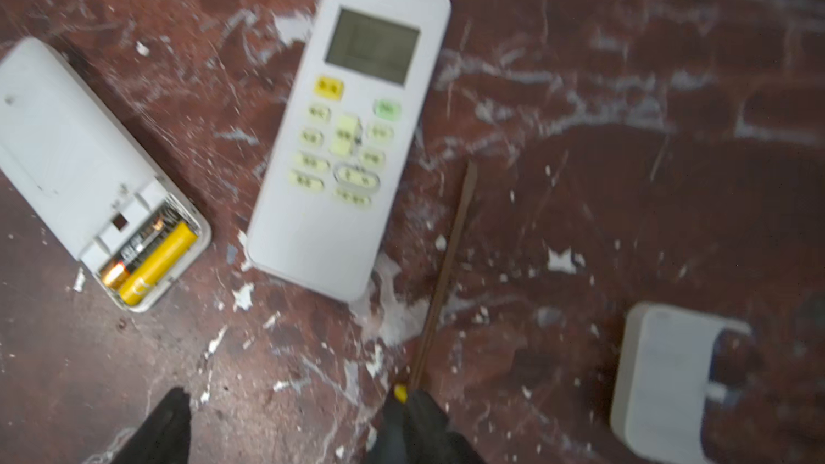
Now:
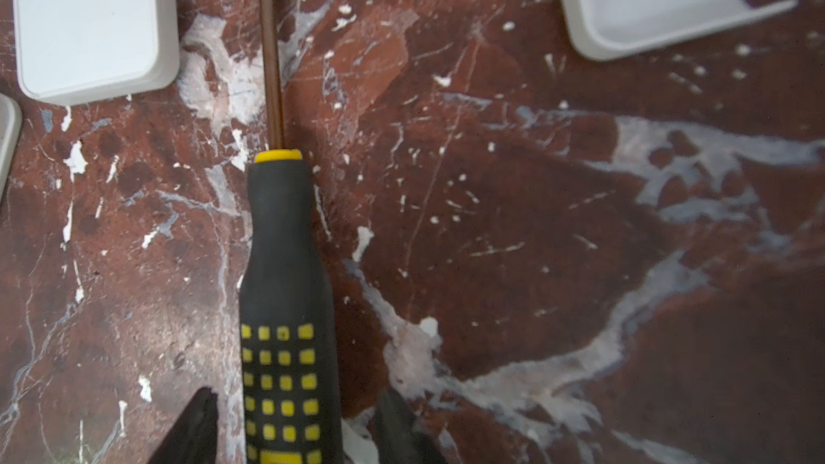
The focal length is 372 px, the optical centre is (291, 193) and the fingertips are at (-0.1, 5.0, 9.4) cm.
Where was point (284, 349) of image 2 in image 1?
out of view
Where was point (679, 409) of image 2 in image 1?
out of view
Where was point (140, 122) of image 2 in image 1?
[308, 300]
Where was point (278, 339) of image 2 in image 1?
out of view
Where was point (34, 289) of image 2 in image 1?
[165, 373]
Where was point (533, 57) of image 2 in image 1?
[583, 409]
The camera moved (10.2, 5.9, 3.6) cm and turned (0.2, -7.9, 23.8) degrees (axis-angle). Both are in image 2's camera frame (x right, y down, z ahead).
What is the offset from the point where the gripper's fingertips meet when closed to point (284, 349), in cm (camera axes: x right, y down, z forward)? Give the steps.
Same point in image 1: out of view, so can't triangulate
Depth by eye: about 9.2 cm
Right of the camera: about -0.2 cm
Down from the camera: about 3.6 cm
Offset = (right, down, depth) - fingertips = (-0.2, 3.6, 9.2) - (-0.1, 5.0, 9.4) = (-0.1, -1.4, -0.2) cm
Would the fingertips close on that exact spot? maybe
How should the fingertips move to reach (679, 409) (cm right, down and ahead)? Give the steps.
Same point in image 1: out of view, so can't triangulate
Depth by eye: about 9.2 cm
Right of the camera: about 9.7 cm
Down from the camera: about 5.0 cm
Offset = (right, down, depth) - fingertips = (9.7, 5.0, 9.2) - (-0.1, 5.0, 9.4) = (9.8, 0.0, -0.2) cm
Would the fingertips close on that exact spot? no
